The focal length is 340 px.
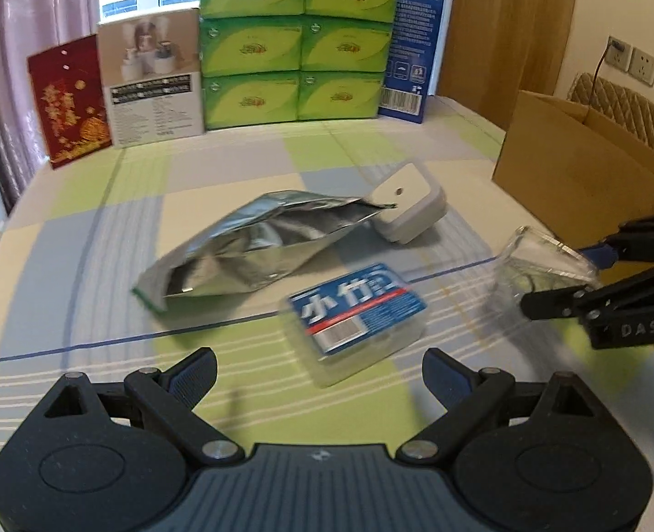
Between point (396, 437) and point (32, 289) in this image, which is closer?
point (396, 437)

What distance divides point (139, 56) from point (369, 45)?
311mm

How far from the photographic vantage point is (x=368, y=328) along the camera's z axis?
0.192 m

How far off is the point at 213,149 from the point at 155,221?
150mm

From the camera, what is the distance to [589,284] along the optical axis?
0.159 meters

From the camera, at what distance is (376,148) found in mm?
427

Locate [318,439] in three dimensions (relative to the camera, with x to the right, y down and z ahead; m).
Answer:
(-0.004, 0.094, 0.169)

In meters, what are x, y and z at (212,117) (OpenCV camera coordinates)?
(-0.155, -0.203, 0.419)

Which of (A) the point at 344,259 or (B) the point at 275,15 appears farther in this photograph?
(B) the point at 275,15

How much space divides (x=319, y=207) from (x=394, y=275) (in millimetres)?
69

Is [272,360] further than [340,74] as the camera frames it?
No

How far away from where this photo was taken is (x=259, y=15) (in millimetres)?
336

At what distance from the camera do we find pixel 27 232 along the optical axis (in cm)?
25.8

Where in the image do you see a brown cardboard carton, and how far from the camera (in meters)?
(574,175), 0.281 meters

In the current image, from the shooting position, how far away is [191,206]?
306 mm

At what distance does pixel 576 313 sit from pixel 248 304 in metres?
0.209

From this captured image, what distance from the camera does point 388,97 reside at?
0.501 metres

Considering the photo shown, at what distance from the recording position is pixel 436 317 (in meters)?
0.238
